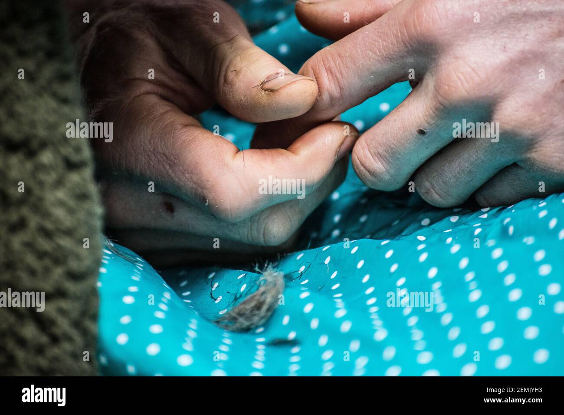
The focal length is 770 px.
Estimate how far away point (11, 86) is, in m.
0.18
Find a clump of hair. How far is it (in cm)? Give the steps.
Location: (255, 304)
Opposite edges: (229, 330), (283, 273)
Apparent span = √((283 − 229)² + (330 − 273)²) = 79 px
Actual span ≈ 2.4 cm
Distance = focal length × actual span ÷ apparent span = 770 × 2.4 ÷ 79 = 23.4 cm
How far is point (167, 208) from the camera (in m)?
0.28
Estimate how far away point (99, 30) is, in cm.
29.4
